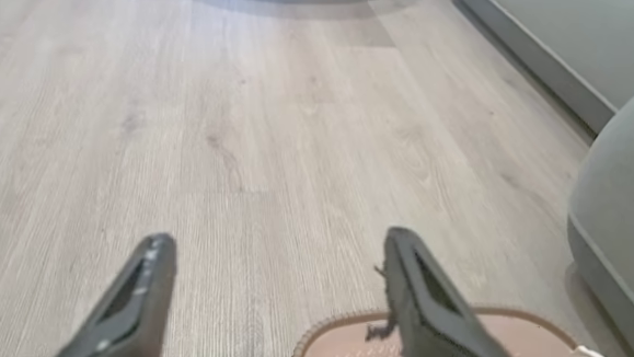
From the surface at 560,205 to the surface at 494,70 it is 53.9 cm.
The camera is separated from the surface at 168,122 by 104.8 cm.
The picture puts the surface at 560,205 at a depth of 95.5 cm.
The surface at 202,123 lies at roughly 105.4 cm from the camera.
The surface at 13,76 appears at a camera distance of 112.3 cm.
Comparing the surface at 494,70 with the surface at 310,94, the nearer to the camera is the surface at 310,94.
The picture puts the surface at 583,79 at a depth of 111.6 cm.
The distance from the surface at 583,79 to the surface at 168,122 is 85.0 cm.
